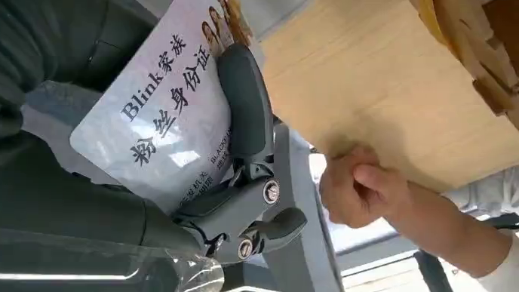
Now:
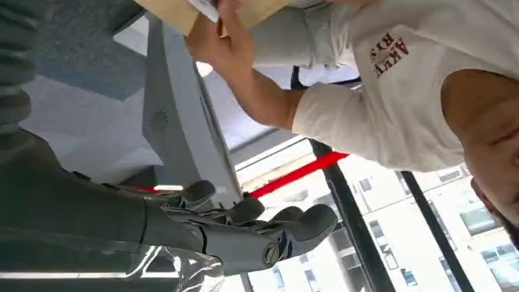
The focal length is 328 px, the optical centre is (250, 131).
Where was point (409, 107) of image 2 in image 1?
out of view
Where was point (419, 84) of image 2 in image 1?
out of view
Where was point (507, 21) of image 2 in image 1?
out of view
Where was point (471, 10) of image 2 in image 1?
out of view
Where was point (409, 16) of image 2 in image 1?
out of view
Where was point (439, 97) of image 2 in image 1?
out of view
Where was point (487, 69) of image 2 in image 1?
out of view
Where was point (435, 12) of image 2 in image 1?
out of view
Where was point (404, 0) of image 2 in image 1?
out of view
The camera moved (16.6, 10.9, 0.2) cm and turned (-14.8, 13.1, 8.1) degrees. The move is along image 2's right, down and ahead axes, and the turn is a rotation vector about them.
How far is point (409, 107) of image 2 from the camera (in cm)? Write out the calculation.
Match in image 1: out of view, so can't triangulate
Depth ≈ 64.6 cm
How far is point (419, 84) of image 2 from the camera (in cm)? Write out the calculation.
Match in image 1: out of view, so can't triangulate
Depth ≈ 61.8 cm
